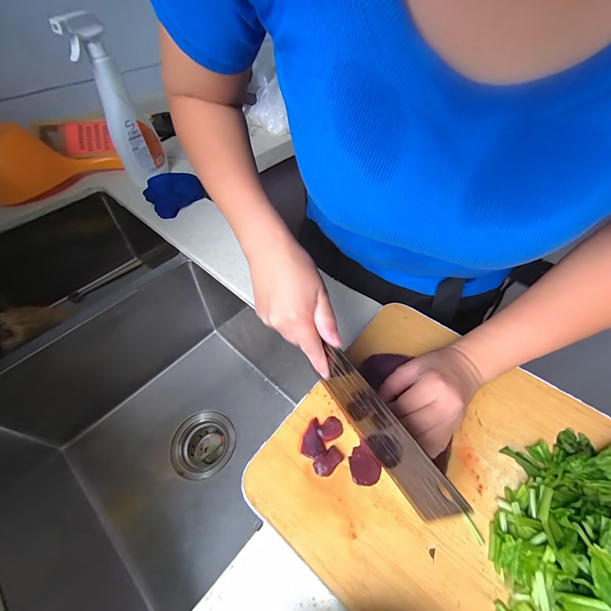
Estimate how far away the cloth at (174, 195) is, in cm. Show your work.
Edges: (153, 209), (198, 179)
Actual span ≈ 10.3 cm
Span in the image = √((198 - 153)² + (209 - 179)²) = 54 px
Focal length ≈ 300 px
Depth = focal length · actual span / span in the image = 300 · 10.3 / 54 = 57.2 cm
